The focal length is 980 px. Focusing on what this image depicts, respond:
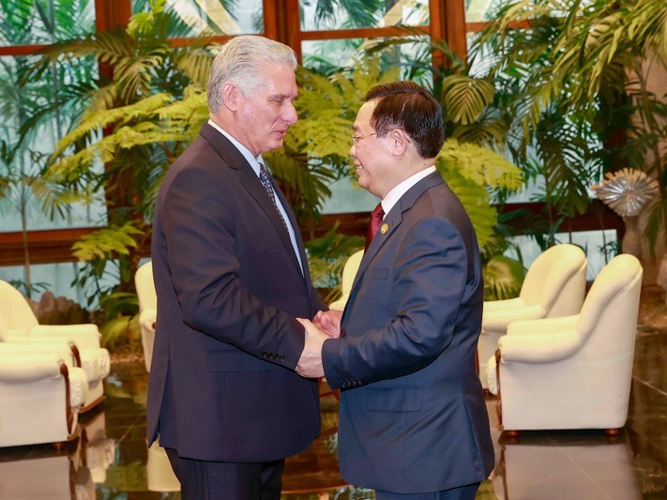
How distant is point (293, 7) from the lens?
1071cm

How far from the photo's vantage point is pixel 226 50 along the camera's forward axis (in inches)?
109

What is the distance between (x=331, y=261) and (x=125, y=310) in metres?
2.39

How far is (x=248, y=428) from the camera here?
2.68 m

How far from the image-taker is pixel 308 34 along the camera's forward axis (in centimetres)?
1077

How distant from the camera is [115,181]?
410 inches

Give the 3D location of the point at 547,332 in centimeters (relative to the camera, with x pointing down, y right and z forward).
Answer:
(51, 132, 607)

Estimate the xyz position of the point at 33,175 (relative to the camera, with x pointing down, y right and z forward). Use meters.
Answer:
(-0.73, -2.97, 9.67)

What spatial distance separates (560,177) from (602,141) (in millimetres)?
1131

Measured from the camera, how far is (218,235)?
2.56 meters

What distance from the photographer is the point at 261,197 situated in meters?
2.74

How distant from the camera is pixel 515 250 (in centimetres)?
1043

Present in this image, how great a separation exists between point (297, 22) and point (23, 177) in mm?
3429

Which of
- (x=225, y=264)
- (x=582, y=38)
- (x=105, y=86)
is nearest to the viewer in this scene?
(x=225, y=264)

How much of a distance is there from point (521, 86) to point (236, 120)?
26.5 feet

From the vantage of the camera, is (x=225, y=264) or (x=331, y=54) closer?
(x=225, y=264)

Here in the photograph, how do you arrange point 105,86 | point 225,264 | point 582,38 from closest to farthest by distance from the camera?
point 225,264 < point 582,38 < point 105,86

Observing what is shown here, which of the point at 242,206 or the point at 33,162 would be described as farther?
the point at 33,162

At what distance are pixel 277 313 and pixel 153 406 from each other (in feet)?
1.58

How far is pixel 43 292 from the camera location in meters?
10.4

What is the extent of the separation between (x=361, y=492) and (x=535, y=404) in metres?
1.44

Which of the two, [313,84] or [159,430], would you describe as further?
[313,84]

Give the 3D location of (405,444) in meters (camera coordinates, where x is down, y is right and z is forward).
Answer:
(0.49, 0.18, 2.46)
